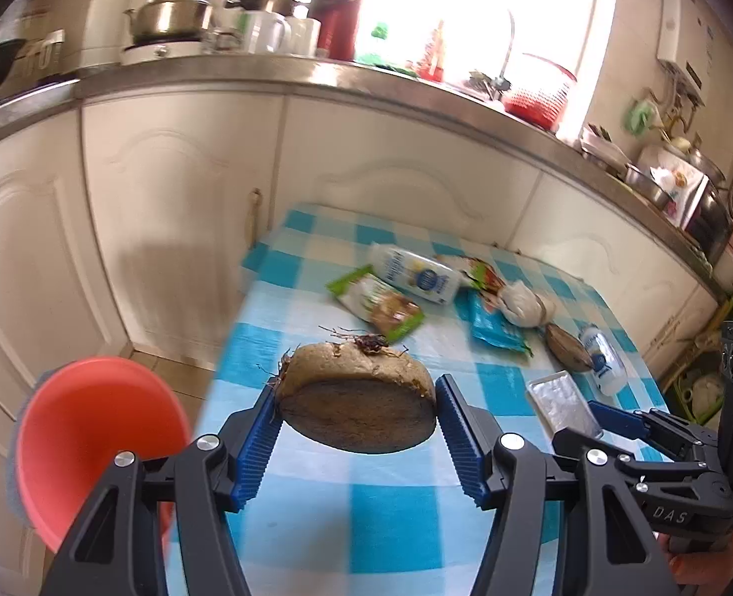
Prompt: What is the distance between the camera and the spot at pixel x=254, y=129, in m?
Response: 0.371

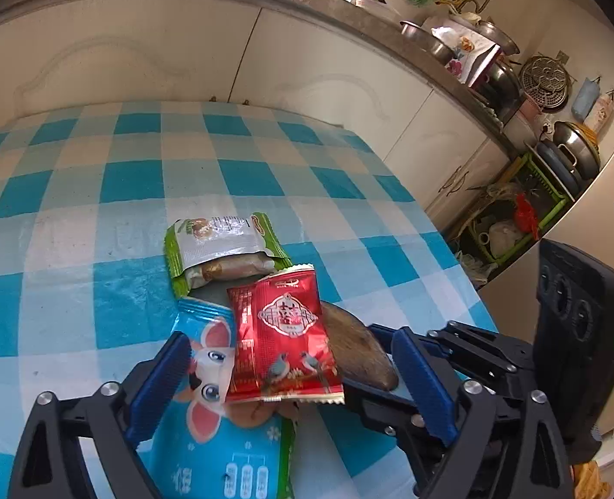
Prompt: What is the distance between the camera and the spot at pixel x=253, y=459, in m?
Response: 0.091

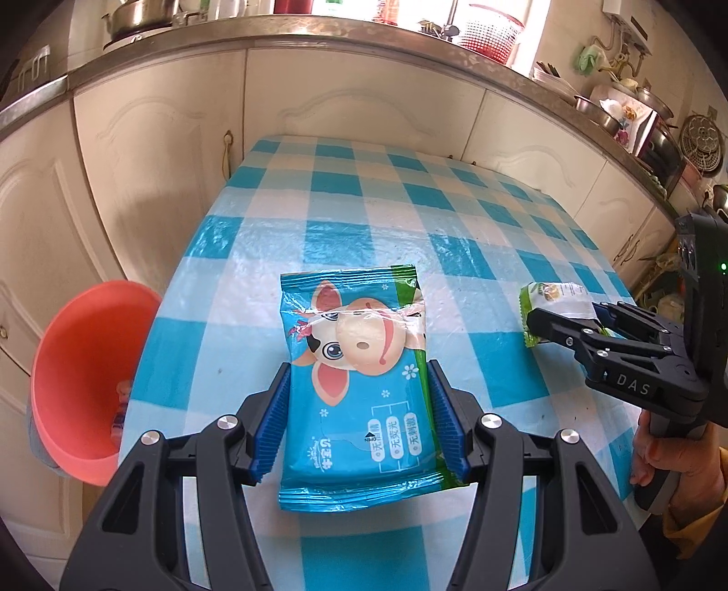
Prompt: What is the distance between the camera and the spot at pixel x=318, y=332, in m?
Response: 0.126

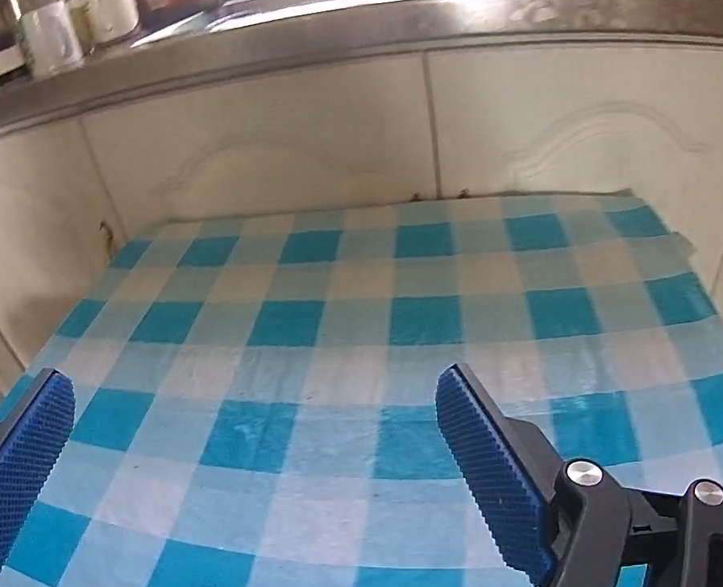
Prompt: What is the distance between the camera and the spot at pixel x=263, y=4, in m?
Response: 0.755

